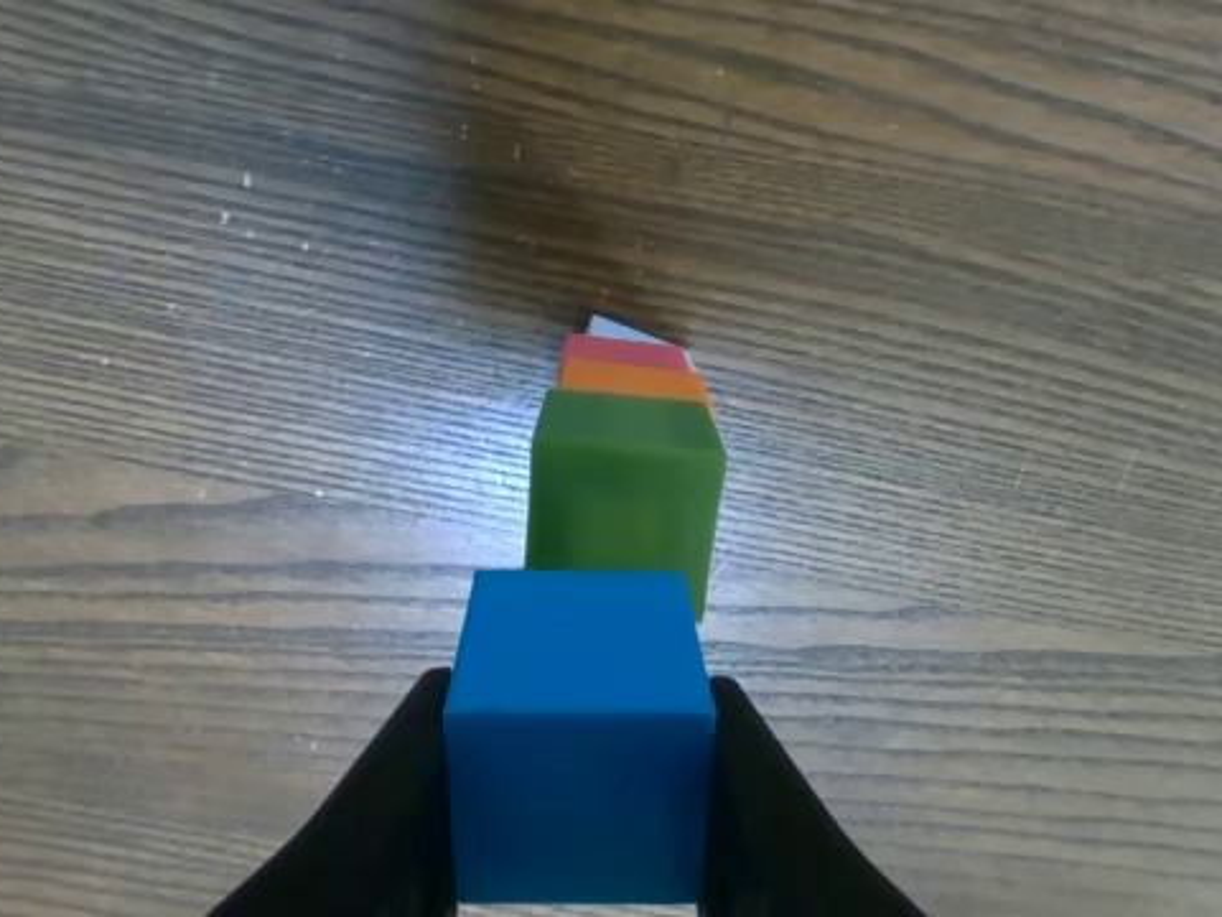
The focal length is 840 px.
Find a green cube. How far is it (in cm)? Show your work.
Location: (627, 500)
Edge pixels: (531, 485), (715, 512)
Size in the image = √((715 − 531)² + (512 − 485)²) = 186 px
Physical size ≈ 2.5 cm
Distance = focal length × physical size / size in the image = 840 × 2.5 / 186 = 11.3 cm
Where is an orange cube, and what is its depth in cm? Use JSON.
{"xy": [635, 378], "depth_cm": 14.3}
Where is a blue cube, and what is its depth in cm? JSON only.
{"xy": [579, 762], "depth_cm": 7.8}
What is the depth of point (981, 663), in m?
0.235
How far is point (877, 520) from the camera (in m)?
0.223
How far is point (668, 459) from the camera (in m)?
0.112
